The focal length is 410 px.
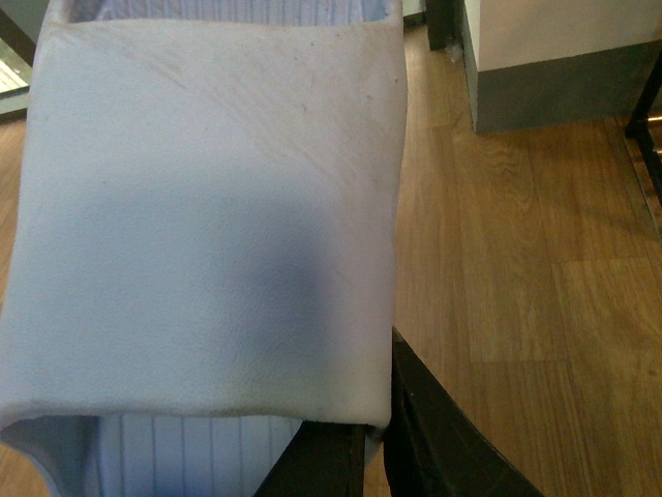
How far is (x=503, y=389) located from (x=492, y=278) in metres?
0.141

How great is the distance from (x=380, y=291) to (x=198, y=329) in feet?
0.102

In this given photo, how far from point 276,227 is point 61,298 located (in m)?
0.036

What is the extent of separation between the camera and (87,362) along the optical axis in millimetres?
63

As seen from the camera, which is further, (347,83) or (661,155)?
(661,155)

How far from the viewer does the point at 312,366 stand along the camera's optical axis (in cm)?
6.6

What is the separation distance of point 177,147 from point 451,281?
0.512m

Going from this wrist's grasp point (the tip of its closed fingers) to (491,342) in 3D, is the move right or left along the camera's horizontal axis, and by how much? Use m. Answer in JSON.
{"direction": "right", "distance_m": 0.184}

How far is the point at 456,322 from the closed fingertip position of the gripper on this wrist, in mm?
444

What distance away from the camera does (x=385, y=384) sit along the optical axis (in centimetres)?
6.9

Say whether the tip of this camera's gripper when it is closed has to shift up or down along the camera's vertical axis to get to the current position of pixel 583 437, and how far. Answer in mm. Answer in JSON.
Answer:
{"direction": "down", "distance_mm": 165}

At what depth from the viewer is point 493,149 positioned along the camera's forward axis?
63.5 centimetres

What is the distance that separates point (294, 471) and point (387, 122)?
61 millimetres

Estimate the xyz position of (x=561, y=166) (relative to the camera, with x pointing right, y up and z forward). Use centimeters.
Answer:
(33.1, 12.7, 58.9)

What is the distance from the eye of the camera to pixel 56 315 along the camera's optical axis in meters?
0.065

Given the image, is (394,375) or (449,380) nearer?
(394,375)

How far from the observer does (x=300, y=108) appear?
73 millimetres

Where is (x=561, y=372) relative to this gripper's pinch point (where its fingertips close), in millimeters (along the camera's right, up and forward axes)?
(247, -109, 352)

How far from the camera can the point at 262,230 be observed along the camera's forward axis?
6.7 centimetres

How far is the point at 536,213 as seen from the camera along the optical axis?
561mm

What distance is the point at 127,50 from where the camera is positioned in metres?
0.074

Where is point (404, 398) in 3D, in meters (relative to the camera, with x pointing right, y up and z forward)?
(0.012, -0.024, 0.069)

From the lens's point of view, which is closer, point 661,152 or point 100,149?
point 100,149

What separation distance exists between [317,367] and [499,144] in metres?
0.658

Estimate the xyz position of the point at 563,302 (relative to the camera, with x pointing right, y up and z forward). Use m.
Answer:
(0.279, -0.058, 0.491)
